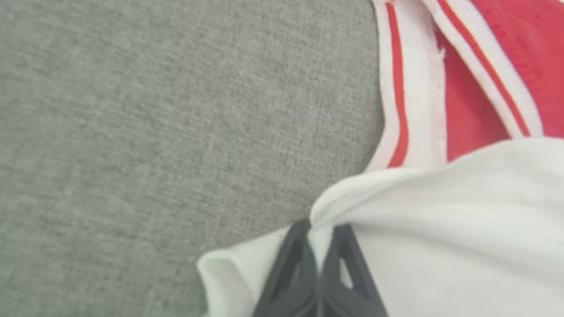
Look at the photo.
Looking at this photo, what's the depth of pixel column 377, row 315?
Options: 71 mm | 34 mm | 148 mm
71 mm

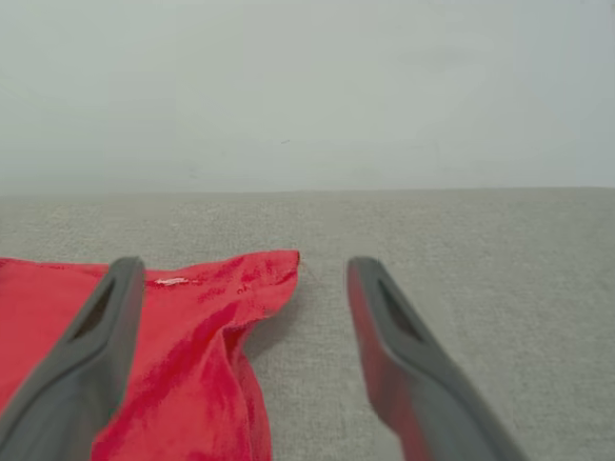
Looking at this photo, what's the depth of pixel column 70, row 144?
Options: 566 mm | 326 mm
566 mm

